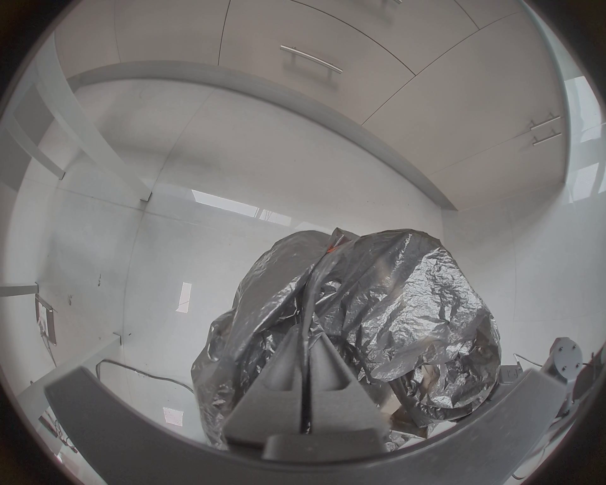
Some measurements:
point (386,175) depth from viewpoint (centimeters) ... 61
depth reading for point (226,121) (centimeters) ... 37
point (410,107) compared to point (401,143), nearer ... point (410,107)
lens-to-point (441,203) distance (centimeters) ... 78
